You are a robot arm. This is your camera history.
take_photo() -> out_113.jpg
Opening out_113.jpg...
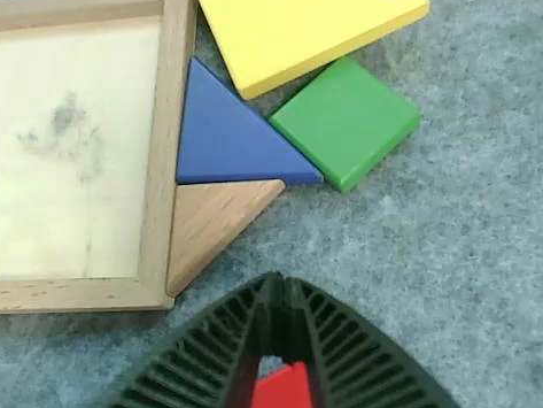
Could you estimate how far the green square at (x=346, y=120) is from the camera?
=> 161 mm
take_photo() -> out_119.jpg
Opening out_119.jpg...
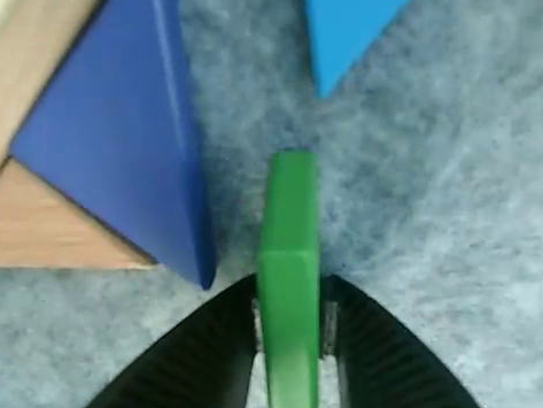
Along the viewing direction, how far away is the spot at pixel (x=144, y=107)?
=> 94 mm
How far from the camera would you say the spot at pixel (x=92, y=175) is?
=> 103 mm
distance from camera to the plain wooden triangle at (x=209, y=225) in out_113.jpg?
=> 160 mm
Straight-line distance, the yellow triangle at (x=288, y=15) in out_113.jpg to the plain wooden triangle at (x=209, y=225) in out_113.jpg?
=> 74 mm
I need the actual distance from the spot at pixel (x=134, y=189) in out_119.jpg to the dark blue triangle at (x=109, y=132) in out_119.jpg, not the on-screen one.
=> 12 mm
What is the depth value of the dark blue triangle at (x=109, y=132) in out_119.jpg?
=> 97 mm
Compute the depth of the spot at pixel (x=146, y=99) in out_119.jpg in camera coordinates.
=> 93 mm
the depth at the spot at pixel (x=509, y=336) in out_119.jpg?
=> 116 mm
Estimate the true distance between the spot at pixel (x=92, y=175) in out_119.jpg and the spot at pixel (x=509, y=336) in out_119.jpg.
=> 96 mm
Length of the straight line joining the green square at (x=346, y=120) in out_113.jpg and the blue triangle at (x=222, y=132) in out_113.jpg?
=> 41 mm
